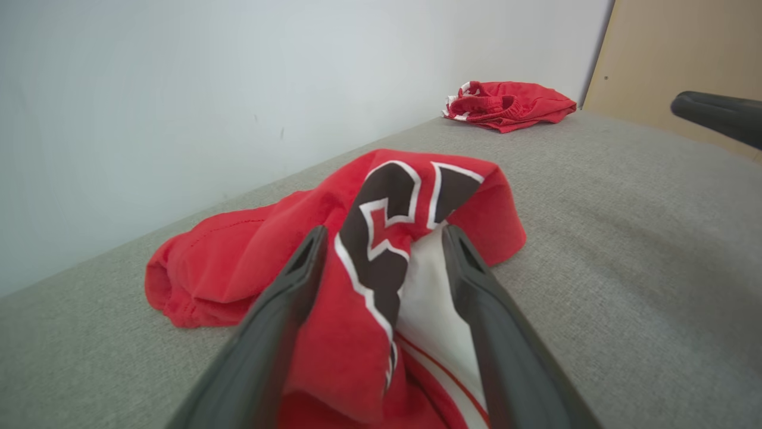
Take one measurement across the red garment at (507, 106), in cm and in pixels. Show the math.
Actual size ≈ 19.4 cm
Opposite edges: (446, 106), (576, 108)
Apparent size = √((576 − 446)² + (108 − 106)²) = 130 px
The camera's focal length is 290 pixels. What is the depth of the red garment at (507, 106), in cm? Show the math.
Distance = focal length × actual size ÷ apparent size = 290 × 19.4 ÷ 130 = 43.3 cm
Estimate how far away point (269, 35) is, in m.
0.404
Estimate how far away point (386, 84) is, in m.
0.565
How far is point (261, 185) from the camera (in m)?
0.481
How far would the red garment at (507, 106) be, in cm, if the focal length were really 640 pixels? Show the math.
Distance = focal length × actual size ÷ apparent size = 640 × 19.4 ÷ 130 = 95.5 cm
